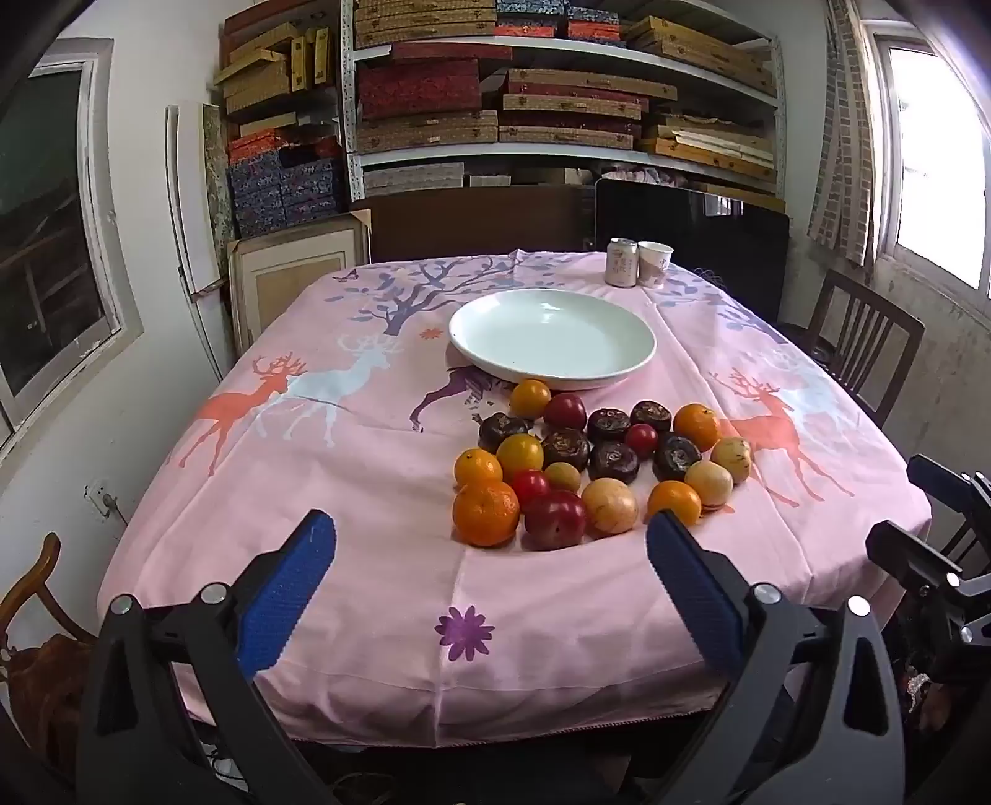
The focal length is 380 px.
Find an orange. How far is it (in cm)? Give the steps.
Location: (487, 507)
Endpoints: (452, 513), (519, 513)
Span in pixels = 519 - 452 = 67 px
Real span ≈ 4.3 cm
Depth = focal length * real span / span in pixels = 380 * 4.3 / 67 = 24.4 cm
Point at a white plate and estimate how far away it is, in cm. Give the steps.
Location: (569, 339)
Endpoints: (449, 321), (653, 355)
Span in pixels = sqrt((653 - 449)^2 + (355 - 321)^2) = 207 px
Real span ≈ 25.0 cm
Depth = focal length * real span / span in pixels = 380 * 25.0 / 207 = 45.9 cm
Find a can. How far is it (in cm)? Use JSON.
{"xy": [620, 256], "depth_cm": 65.6}
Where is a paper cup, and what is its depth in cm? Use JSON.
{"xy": [655, 256], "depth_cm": 64.2}
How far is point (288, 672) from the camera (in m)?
0.162
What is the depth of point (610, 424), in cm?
32.4
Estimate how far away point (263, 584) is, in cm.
6.5
